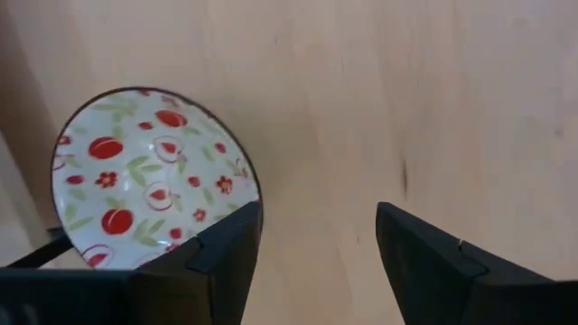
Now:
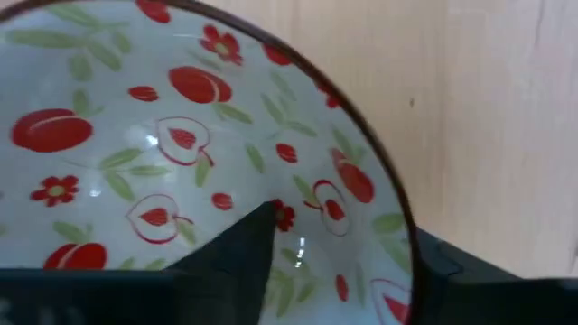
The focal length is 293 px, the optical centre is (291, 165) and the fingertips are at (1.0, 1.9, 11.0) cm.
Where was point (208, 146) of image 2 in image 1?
[182, 150]
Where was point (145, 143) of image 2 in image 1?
[149, 152]
